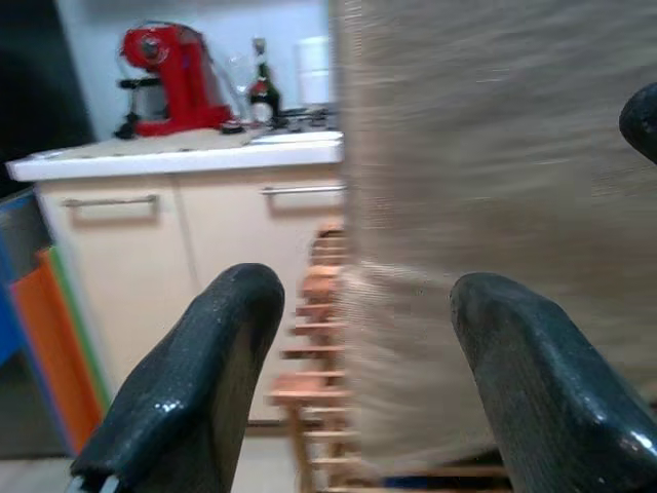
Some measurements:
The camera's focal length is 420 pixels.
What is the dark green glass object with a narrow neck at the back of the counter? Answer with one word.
Bottle

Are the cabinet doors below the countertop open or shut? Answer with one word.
Shut

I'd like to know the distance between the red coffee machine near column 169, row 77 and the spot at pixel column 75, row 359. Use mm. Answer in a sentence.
The segment joining the red coffee machine near column 169, row 77 and the spot at pixel column 75, row 359 has a length of 695 millimeters.

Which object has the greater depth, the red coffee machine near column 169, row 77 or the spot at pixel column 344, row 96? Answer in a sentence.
When the red coffee machine near column 169, row 77 and the spot at pixel column 344, row 96 are compared by camera distance, the farther is the red coffee machine near column 169, row 77.

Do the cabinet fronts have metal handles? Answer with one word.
Yes

